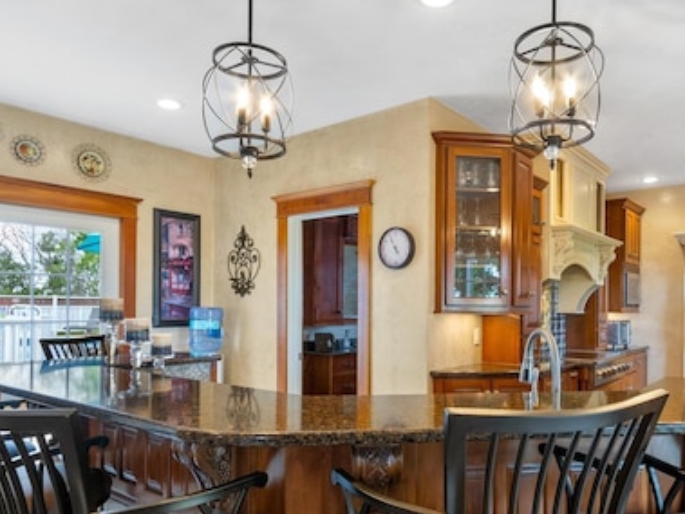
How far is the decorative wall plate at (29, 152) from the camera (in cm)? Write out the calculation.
Edges: (11, 150), (44, 150)
True size ≈ 24.6 cm
Size in pixels = 44 - 11 = 33 px
Focal length ≈ 560 px
Distance from the camera = focal length · true size / size in pixels = 560 · 24.6 / 33 = 417.5 cm
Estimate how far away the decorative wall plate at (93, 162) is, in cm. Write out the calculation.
Edges: (74, 162), (110, 162)
True size ≈ 29.0 cm
Size in pixels = 110 - 74 = 36 px
Distance from the camera = focal length · true size / size in pixels = 560 · 29.0 / 36 = 451.1 cm
